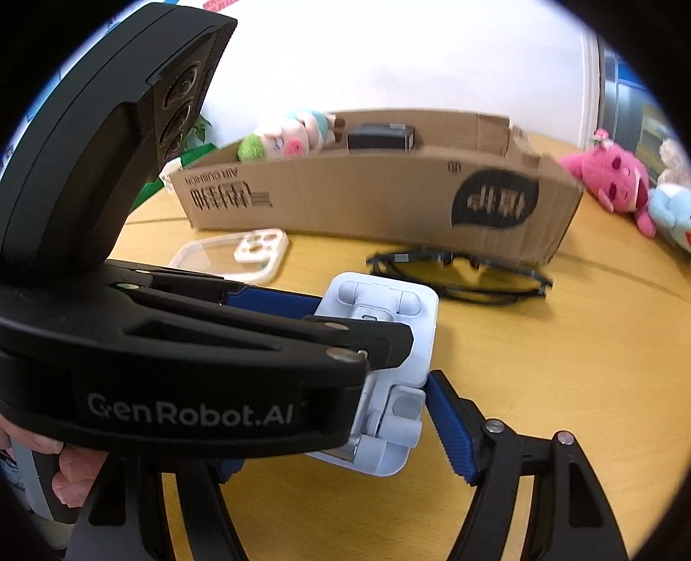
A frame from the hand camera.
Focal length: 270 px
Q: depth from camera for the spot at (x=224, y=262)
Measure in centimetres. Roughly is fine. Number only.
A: 27
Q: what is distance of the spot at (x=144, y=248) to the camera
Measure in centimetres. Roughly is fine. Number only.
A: 36
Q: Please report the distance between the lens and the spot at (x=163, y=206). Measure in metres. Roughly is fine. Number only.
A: 0.48
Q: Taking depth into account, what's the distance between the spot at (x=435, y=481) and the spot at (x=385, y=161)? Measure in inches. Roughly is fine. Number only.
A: 9
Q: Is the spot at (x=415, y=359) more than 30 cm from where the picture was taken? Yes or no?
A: no
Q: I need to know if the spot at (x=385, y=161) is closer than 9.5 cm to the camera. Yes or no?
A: no
